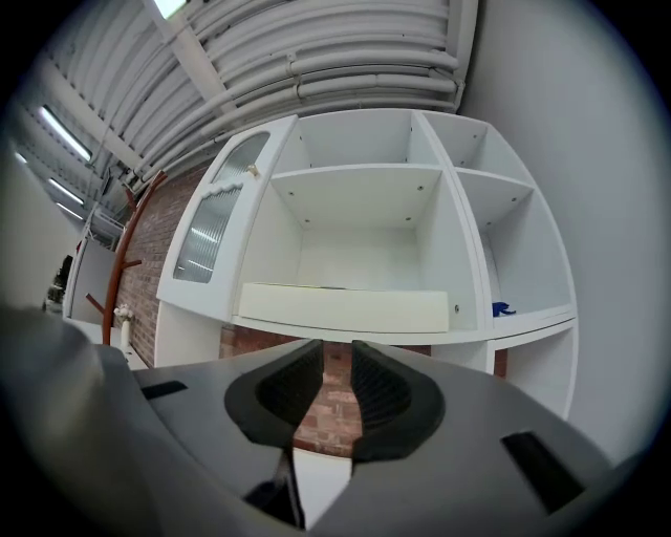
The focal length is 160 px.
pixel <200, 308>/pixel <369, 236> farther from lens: pixel <369, 236>
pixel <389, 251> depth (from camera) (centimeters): 47.3
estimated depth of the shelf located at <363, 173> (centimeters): 30.8
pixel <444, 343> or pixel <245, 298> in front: pixel <444, 343>
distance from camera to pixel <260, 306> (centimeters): 22.7
